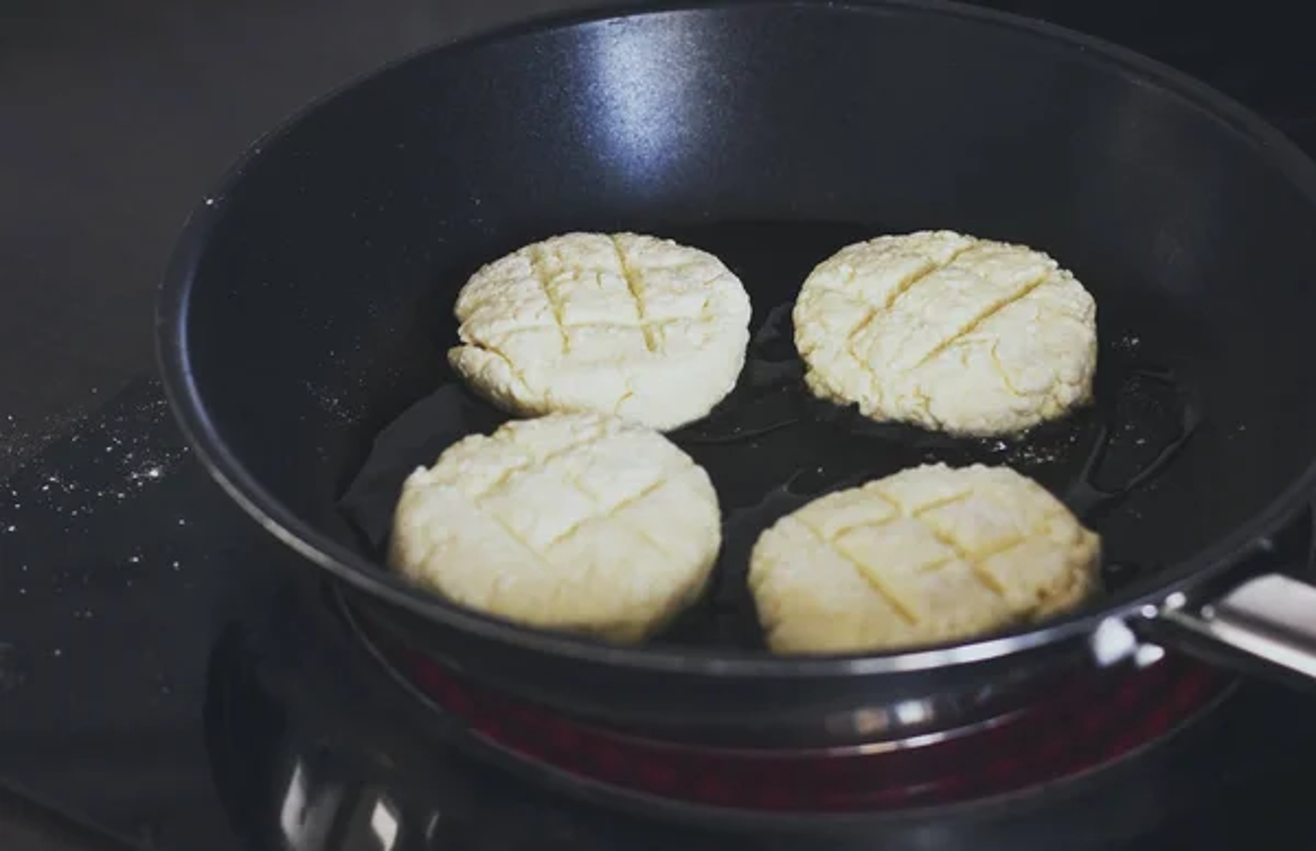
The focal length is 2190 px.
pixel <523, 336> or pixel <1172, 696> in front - Pixel <1172, 696>.
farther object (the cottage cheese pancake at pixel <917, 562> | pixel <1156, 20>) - Pixel <1156, 20>.
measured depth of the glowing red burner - 474 mm.
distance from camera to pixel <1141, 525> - 537 mm.
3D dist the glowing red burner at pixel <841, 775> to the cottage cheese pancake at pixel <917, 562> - 58 mm.
